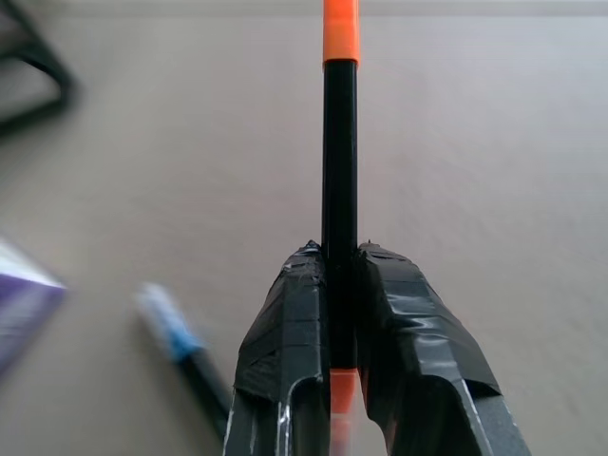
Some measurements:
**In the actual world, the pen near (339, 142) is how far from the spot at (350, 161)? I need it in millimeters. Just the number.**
5

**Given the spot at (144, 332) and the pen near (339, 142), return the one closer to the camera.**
pen near (339, 142)

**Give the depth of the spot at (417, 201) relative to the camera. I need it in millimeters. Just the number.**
145

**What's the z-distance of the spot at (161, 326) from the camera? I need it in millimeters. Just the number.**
139

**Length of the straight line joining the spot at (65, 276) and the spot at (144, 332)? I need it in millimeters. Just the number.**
46

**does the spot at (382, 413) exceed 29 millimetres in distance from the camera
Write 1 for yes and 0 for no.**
1

